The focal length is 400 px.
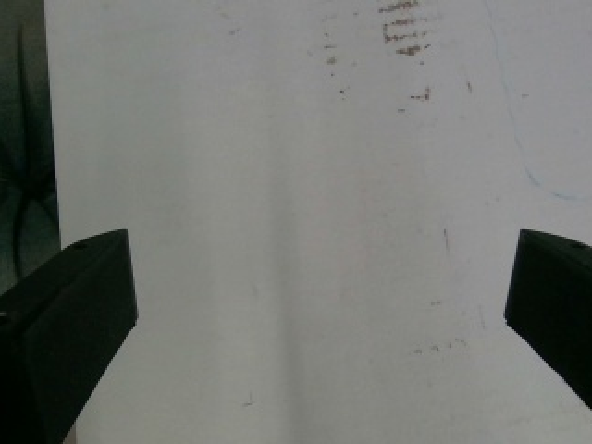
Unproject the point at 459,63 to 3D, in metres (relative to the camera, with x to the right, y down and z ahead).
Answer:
(0.112, -0.108, 0.278)

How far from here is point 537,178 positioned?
0.271m

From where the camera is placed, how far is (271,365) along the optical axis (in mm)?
241

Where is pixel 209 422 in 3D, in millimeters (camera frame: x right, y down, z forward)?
(-51, 118, 233)

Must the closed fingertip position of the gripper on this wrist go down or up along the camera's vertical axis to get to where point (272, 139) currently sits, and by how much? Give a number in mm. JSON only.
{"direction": "up", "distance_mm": 60}

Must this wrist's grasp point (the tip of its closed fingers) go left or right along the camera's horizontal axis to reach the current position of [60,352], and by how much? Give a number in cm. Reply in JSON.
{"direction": "left", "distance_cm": 4.5}

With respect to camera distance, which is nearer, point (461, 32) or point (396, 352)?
point (396, 352)

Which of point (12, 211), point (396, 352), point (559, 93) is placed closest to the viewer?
point (396, 352)

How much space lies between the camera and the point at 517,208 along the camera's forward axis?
267 millimetres

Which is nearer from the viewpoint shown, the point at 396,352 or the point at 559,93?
the point at 396,352

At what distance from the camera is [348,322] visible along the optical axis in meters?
0.248

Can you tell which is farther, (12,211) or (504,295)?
(12,211)

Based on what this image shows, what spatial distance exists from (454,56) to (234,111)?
0.156 m

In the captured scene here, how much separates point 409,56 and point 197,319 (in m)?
0.222

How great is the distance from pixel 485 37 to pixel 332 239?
0.179 m

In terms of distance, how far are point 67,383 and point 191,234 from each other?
183 mm

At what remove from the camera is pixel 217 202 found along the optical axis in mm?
252

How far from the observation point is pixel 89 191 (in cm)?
24.6

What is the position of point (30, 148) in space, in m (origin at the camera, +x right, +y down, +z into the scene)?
(-0.270, -0.074, 0.398)

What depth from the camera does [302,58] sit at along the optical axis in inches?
10.60

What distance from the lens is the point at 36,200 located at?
391 millimetres

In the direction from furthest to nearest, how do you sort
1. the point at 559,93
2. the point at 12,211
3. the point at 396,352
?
the point at 12,211, the point at 559,93, the point at 396,352

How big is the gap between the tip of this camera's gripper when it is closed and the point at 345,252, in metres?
0.144

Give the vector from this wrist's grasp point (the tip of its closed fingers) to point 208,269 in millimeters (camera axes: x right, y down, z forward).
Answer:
(-60, 23, 133)

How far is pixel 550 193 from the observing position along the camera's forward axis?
0.271m

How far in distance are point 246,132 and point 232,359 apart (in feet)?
0.466

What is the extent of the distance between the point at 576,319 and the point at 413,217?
0.184 metres
